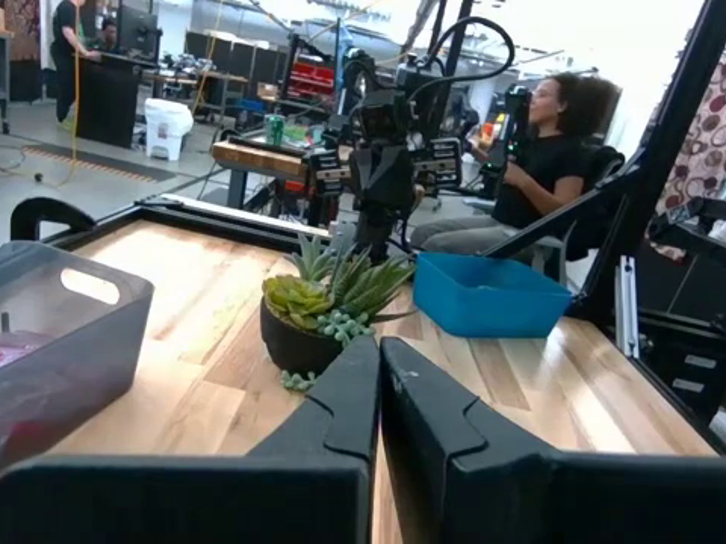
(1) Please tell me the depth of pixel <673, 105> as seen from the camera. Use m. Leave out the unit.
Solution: 0.675
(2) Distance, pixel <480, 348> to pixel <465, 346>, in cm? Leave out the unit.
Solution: 2.0
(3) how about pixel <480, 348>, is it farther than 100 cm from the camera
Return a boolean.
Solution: False
